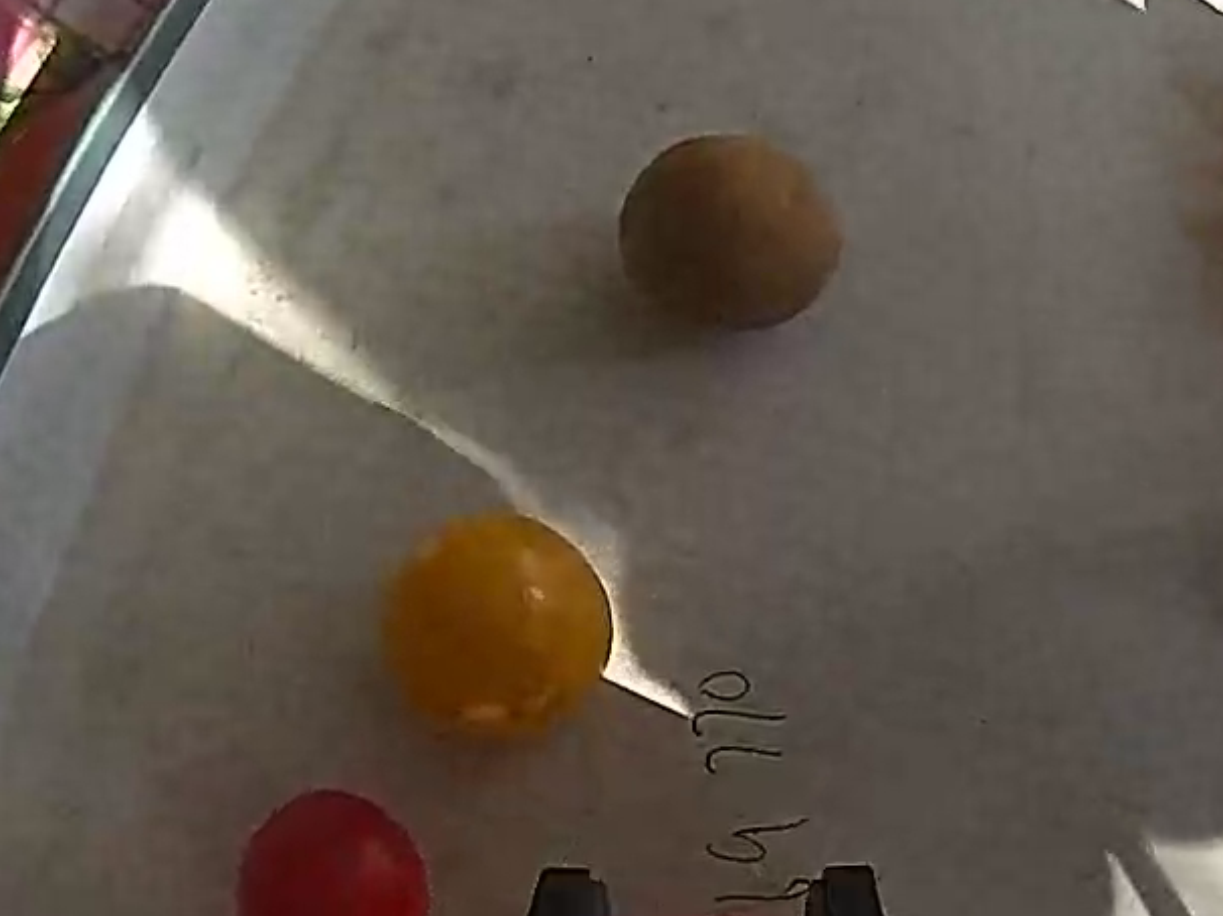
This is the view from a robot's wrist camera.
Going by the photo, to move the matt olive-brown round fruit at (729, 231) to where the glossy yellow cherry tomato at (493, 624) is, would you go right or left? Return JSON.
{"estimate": "left"}
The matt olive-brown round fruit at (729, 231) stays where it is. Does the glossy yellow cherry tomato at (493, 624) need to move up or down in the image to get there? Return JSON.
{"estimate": "up"}
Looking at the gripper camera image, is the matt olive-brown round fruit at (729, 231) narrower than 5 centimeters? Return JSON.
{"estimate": true}
